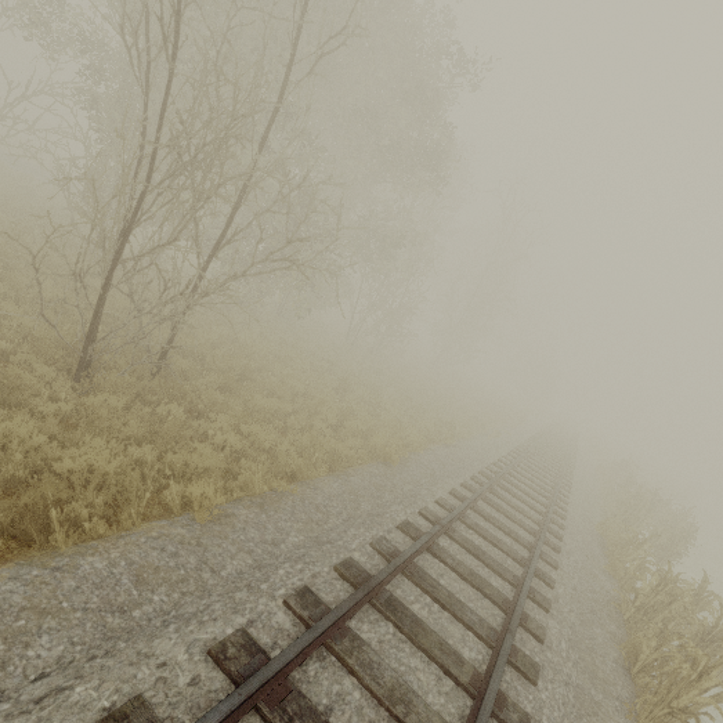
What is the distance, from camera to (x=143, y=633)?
334cm

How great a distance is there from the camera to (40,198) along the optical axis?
18674 millimetres

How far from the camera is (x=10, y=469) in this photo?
472 cm

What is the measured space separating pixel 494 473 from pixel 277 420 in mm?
6948

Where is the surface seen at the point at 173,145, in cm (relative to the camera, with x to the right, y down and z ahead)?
(-289, -327, 693)

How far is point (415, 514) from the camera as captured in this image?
7676 mm

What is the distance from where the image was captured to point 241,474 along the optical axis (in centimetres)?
669

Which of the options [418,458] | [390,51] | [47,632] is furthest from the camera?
[390,51]

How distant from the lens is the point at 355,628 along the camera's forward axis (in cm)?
443

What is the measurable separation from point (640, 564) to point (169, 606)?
11196 mm

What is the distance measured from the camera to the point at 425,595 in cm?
556

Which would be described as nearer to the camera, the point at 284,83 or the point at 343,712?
the point at 343,712

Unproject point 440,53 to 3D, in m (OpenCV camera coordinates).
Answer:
(2.90, -11.36, 17.29)

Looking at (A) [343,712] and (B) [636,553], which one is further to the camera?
(B) [636,553]

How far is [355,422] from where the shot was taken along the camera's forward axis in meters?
11.1

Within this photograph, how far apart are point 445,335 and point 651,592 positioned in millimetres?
30118

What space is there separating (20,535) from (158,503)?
162 centimetres

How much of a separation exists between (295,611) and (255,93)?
338 inches

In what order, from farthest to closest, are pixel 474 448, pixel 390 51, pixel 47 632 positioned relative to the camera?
pixel 390 51
pixel 474 448
pixel 47 632

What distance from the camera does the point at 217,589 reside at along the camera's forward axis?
13.7ft

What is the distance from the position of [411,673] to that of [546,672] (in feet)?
7.37

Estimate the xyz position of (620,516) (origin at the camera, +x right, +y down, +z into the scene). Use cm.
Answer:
(932, 565, 1586)

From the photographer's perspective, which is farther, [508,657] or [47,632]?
[508,657]
